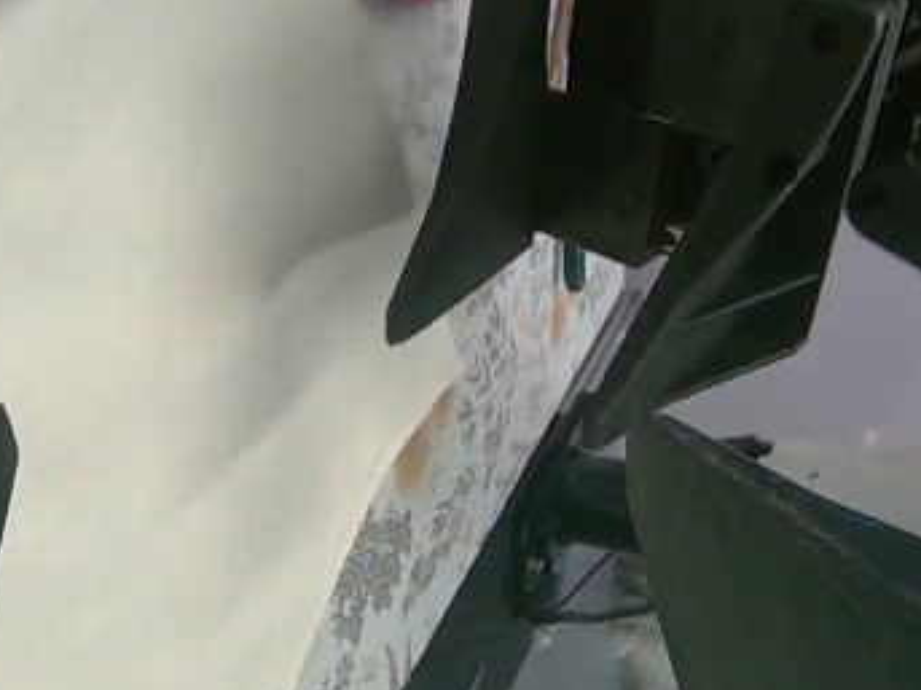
(1) how far is the hand from the cloth at (116,221) at the finger tips
Tell me briefly.
Solution: 11.8 centimetres.
